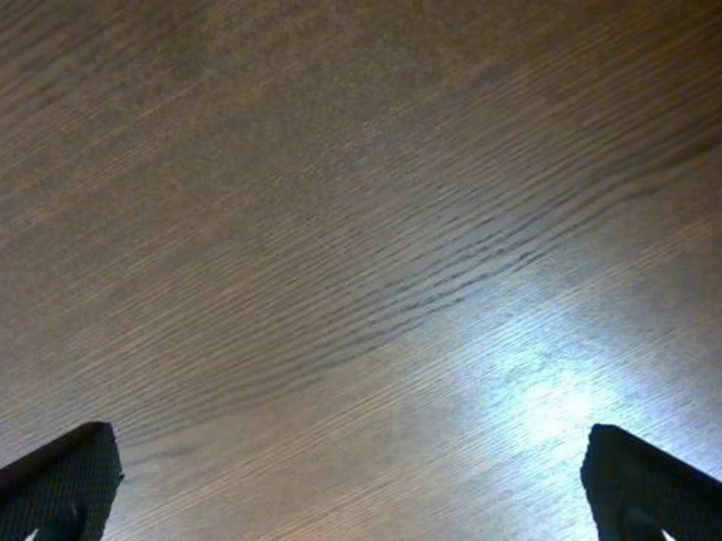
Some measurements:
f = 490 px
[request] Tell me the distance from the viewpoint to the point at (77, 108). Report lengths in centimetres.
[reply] approximately 19.7 cm
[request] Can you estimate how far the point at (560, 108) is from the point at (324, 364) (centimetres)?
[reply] approximately 16.4 cm
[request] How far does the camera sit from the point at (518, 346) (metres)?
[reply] approximately 0.257 m
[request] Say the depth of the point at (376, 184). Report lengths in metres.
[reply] approximately 0.222 m
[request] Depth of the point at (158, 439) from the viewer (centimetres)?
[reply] approximately 24.8 cm
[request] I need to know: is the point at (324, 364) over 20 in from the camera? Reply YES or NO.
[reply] NO
